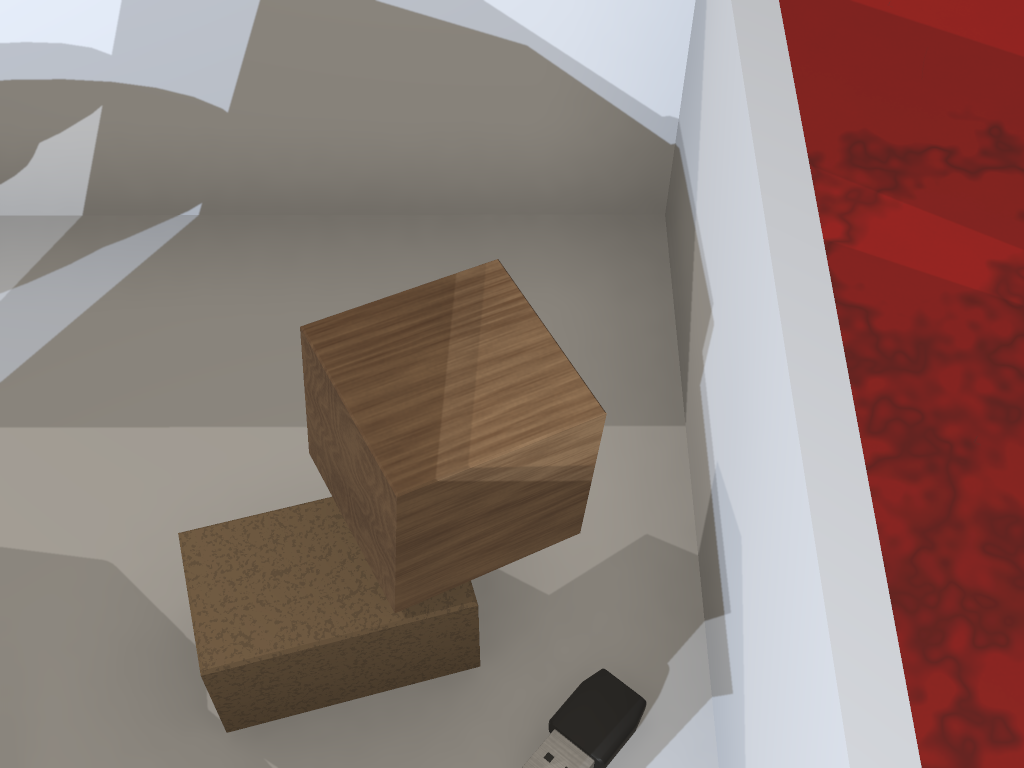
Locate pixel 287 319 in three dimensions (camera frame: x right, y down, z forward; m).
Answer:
(-0.065, -0.019, 0.393)

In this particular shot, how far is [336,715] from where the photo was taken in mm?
323

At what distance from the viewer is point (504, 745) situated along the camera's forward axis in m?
0.319

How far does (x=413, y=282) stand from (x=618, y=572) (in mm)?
112

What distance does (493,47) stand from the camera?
0.363m

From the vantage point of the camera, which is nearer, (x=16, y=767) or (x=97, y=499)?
(x=16, y=767)

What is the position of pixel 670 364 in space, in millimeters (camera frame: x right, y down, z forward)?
(45, -6, 384)

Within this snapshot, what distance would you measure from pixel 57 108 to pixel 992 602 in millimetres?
286

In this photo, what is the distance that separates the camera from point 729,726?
0.988ft

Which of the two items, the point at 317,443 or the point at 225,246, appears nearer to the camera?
the point at 317,443

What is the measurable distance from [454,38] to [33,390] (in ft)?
0.500

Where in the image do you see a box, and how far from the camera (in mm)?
[309,618], 300 mm

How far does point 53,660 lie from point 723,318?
182 mm

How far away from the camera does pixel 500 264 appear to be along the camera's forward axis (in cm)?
30.0

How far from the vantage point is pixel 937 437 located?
374mm

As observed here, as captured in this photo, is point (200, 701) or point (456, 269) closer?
point (200, 701)

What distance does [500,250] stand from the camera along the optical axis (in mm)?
409

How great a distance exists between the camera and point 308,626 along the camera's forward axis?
0.298 metres
